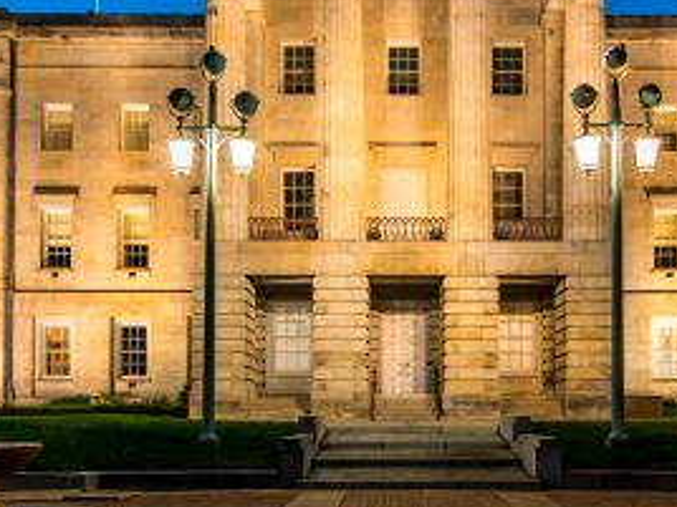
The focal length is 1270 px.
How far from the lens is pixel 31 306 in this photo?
46.6 metres

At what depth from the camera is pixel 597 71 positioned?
37.9m

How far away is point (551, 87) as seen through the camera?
4170 centimetres

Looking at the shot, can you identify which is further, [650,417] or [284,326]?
[284,326]

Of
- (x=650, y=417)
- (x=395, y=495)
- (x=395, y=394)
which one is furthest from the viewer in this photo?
(x=395, y=394)

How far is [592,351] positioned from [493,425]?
5907 millimetres

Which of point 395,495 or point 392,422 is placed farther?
point 392,422

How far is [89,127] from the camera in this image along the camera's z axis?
4679 centimetres

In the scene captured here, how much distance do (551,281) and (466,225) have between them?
12.9 feet

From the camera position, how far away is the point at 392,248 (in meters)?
38.3

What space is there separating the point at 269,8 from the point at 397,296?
414 inches

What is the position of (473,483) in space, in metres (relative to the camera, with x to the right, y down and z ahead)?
(2.39, 4.02, 22.61)

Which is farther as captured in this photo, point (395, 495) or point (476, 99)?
point (476, 99)

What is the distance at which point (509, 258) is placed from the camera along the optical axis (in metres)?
38.1

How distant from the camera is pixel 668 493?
71.0ft

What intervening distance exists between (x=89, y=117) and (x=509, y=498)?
98.0 feet

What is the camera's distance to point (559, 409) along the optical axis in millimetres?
39227

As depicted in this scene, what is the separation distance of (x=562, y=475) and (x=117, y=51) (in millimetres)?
29344

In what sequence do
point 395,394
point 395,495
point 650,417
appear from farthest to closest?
point 395,394 → point 650,417 → point 395,495

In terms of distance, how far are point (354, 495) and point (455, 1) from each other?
20.8m

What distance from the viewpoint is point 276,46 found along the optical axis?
42.5 m

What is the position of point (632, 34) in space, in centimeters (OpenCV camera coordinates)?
(1073, -800, 4538)

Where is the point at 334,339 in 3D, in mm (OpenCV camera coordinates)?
(-94, 2514, 37953)
